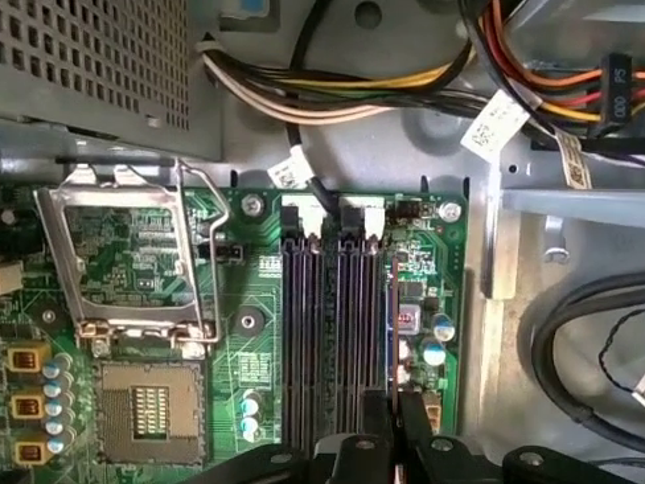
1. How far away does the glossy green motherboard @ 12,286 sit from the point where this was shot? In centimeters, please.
approximately 18.7 centimeters
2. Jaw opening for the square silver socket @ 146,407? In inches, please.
approximately 1.6 inches
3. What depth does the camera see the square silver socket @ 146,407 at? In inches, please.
approximately 7.9 inches
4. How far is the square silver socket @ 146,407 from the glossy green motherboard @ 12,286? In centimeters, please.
approximately 6.6 centimeters
